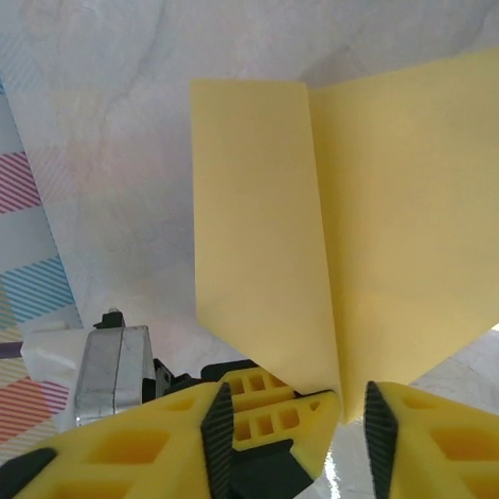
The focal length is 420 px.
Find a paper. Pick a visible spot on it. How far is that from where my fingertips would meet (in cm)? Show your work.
Where the fingertips would meet: at (298, 403), depth ≈ 9.3 cm
Paper: at (408, 141), depth ≈ 16.8 cm
Forward = object depth − fingertip depth = 16.8 − 9.3 = 7.5 cm
Right of the fingertips ≈ 4.6 cm
Down from the fingertips ≈ -7.8 cm
Straight-line distance = √(forward² + right² + down²) = √(7.5² + 4.6² + (-7.8)²) = 11.8 cm
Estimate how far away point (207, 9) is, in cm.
23.0
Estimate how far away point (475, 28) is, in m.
0.14
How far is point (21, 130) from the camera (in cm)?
57.0
